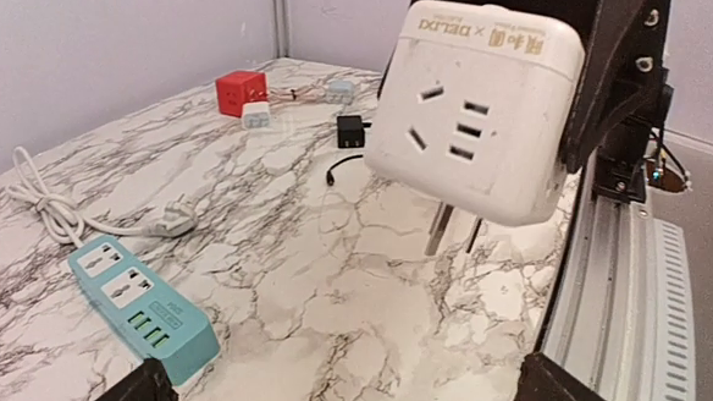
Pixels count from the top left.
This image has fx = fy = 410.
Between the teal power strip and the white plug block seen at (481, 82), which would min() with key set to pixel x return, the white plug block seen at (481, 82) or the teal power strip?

The teal power strip

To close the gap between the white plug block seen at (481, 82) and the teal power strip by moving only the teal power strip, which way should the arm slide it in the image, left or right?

Right

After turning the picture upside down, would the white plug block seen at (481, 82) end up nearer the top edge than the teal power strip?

No

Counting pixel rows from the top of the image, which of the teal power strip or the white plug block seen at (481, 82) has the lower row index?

The white plug block

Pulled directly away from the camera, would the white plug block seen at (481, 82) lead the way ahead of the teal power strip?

No

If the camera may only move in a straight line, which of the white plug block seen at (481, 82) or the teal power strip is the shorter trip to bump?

The white plug block

